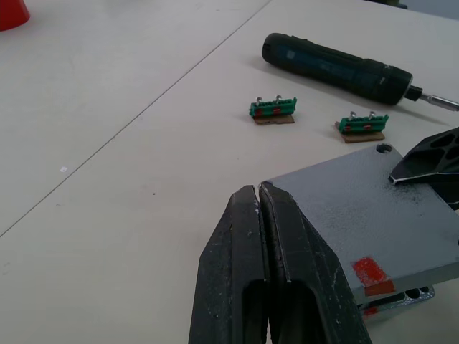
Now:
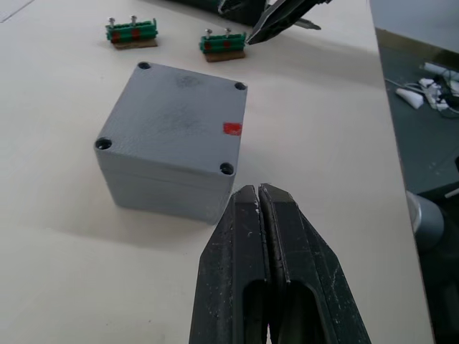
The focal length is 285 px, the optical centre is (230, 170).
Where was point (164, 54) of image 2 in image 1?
[300, 130]
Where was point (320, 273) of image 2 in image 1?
on the gripper
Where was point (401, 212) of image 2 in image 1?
out of view
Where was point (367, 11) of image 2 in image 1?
out of view
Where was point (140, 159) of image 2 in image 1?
hidden
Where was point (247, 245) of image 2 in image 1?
on the gripper
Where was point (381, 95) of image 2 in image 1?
out of view
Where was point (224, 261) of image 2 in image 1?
on the gripper
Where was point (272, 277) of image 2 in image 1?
on the gripper
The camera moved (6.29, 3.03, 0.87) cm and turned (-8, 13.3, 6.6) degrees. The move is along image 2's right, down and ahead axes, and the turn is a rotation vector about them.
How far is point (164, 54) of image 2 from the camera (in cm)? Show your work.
Same point in image 1: (300, 130)
Lens distortion: small
Without the rotation = (300, 130) rotated by (8, -13.3, -6.6) degrees = (226, 86)
Parallax in x = 226 − 164 = 62 px
Pixels from centre = 226 − 230 = -4 px
Depth = (focal length × move right − pixels from centre × move ahead) ÷ parallax = (285 × 6.29 − (-4) × 0.87) ÷ 62 = (1792.65 − (-3.48)) ÷ 62 = 1796.13 ÷ 62 = 29.0 cm
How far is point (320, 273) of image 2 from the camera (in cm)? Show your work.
Same point in image 1: it moves with the camera, so can't triangulate
Estimated depth ≈ 6.1 cm
